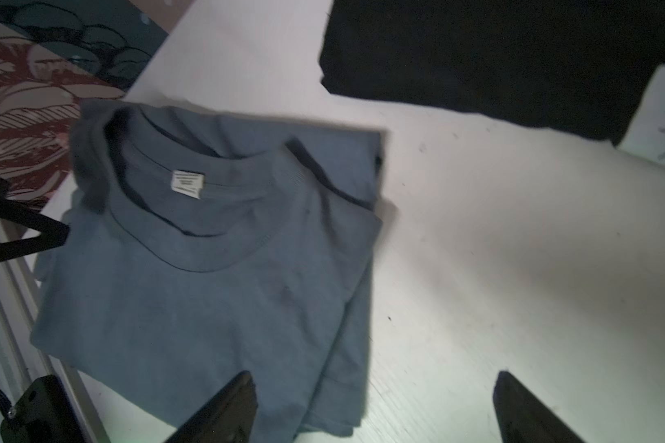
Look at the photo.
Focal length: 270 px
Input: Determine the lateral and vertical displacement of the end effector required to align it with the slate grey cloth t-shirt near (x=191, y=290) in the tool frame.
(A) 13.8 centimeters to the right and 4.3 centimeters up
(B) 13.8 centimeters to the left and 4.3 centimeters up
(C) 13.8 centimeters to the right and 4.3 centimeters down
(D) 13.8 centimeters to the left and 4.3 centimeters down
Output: (D)
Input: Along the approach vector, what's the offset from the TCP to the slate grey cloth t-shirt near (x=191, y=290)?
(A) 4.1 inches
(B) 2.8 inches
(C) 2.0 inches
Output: (A)
